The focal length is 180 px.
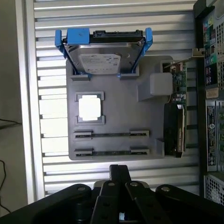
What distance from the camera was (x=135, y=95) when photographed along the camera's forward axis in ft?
1.218

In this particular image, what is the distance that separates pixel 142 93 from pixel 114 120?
0.286 feet

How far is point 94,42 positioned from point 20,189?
1.328 m

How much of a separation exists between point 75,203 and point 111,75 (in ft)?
0.992

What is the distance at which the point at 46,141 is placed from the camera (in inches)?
14.76

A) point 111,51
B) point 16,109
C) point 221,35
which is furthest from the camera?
point 16,109

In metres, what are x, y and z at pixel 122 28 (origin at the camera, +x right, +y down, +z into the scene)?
(0.023, -0.173, 0.383)

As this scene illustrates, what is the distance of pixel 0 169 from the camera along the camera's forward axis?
1.224 meters

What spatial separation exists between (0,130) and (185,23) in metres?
1.284

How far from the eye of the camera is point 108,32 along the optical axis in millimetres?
222

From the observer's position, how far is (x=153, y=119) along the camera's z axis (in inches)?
14.60

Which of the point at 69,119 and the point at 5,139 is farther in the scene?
the point at 5,139

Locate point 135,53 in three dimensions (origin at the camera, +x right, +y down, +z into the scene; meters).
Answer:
(0.031, -0.080, 0.251)

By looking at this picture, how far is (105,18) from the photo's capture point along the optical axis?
1.255ft

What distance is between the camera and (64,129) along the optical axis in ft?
1.231

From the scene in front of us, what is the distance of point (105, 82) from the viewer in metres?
0.369

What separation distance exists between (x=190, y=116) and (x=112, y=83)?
0.577 ft

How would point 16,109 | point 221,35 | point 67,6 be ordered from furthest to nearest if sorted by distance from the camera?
point 16,109
point 67,6
point 221,35

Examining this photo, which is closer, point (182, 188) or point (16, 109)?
point (182, 188)

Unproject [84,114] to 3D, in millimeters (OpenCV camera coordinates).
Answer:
(-54, 6, 355)

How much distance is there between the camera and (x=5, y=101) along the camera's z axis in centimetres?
121.4

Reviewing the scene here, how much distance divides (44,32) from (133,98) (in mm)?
230
